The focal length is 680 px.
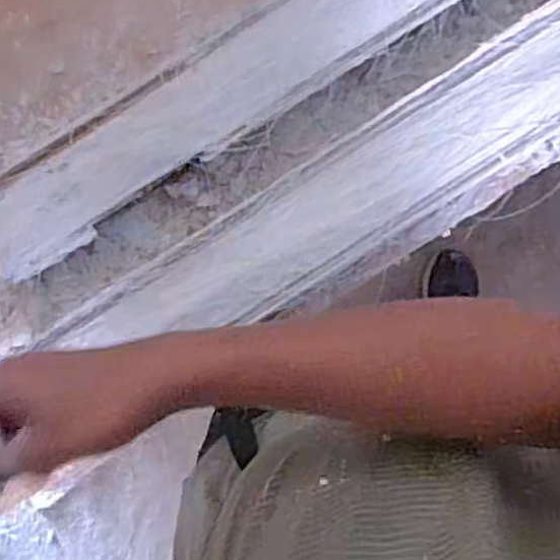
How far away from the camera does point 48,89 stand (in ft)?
2.210

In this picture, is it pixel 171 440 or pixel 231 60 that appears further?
pixel 171 440

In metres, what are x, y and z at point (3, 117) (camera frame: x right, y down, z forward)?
(-0.285, -0.168, 0.671)

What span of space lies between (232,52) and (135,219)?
0.609 feet

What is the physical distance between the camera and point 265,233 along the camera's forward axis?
62.9 cm

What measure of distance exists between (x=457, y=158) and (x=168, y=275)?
284 mm

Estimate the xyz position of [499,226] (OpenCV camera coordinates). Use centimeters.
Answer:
(47.4, -12.0, 155.6)

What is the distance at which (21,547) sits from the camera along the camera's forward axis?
57.44 inches

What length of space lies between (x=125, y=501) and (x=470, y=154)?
3.816ft

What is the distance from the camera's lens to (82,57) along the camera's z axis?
26.74 inches

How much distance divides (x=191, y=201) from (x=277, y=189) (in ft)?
0.293

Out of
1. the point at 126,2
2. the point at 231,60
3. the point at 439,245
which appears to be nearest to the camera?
the point at 231,60

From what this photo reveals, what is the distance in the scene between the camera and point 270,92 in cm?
62.5

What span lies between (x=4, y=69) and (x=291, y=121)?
1.000 feet

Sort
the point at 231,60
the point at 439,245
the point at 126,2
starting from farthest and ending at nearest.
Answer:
1. the point at 439,245
2. the point at 126,2
3. the point at 231,60

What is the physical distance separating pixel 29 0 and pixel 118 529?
46.16 inches

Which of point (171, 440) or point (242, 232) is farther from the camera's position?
point (171, 440)

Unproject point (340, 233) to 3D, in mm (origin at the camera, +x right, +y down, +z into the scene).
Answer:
(54, -43, 628)

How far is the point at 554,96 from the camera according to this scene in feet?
2.088

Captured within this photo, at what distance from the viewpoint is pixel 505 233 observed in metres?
1.564

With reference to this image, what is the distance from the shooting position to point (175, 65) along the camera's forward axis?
619mm

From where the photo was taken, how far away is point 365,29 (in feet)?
2.070

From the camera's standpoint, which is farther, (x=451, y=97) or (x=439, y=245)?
(x=439, y=245)
